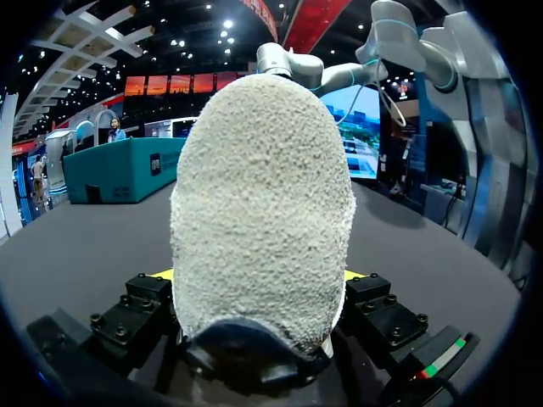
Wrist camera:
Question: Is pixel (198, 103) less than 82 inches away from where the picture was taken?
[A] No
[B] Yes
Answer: A

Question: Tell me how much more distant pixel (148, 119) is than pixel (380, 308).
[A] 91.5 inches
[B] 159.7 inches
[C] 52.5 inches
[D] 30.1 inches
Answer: B

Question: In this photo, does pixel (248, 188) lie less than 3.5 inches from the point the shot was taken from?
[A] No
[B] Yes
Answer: B

